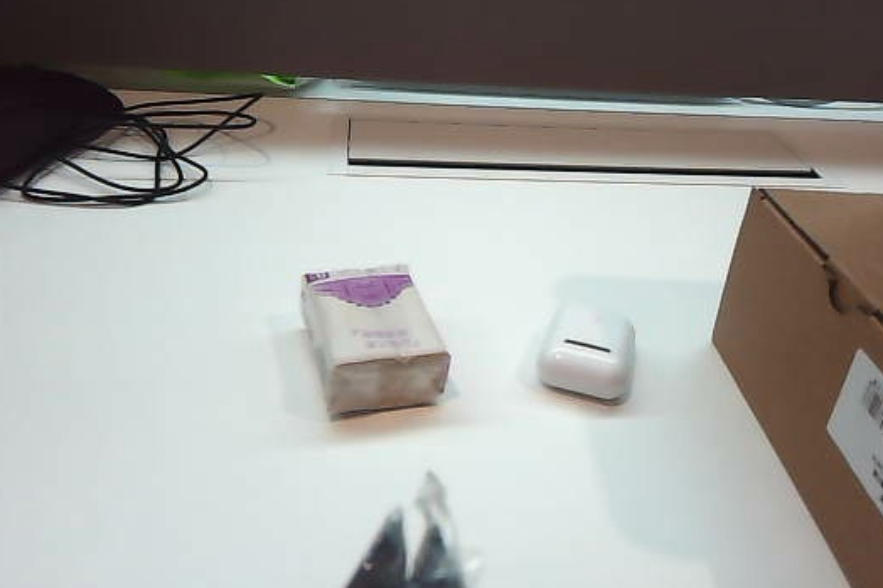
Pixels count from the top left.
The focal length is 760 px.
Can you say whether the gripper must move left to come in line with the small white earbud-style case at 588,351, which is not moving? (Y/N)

N.

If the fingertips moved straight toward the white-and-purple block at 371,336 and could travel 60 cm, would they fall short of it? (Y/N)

N.

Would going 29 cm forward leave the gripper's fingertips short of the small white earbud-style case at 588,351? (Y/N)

N.

